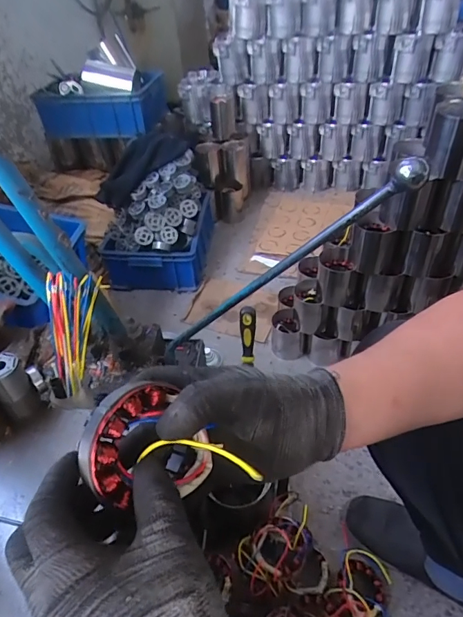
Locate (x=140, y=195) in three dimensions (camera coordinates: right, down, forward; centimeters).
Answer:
(-26.0, -32.3, 120.9)

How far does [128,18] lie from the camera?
2346mm

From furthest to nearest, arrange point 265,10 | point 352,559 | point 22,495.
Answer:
1. point 265,10
2. point 352,559
3. point 22,495

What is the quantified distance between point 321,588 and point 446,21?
164.6cm

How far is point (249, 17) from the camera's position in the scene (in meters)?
1.54

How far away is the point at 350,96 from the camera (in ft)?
5.23

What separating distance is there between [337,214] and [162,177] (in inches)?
29.20

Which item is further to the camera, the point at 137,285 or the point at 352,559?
the point at 137,285

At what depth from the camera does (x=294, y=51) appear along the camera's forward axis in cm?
170.5

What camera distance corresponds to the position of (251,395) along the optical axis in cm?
28.0

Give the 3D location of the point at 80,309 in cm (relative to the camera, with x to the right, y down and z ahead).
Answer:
(-19.6, 0.1, 54.8)

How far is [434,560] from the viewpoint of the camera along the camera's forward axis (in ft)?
2.15

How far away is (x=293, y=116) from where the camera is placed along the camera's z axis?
173.2cm

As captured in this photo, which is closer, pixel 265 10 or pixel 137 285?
pixel 137 285

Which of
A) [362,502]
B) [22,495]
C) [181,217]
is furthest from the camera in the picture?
[181,217]

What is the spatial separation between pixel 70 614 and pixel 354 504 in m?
0.68

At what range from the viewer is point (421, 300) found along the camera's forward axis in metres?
0.92

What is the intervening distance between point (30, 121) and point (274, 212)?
3.350ft

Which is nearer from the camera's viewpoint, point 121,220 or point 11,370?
point 11,370

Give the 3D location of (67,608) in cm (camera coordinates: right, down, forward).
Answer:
(-7.9, 14.5, 20.5)

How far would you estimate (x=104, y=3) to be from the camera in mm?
2240

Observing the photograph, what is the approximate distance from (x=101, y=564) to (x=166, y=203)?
110.8 centimetres

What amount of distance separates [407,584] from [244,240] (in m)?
1.10
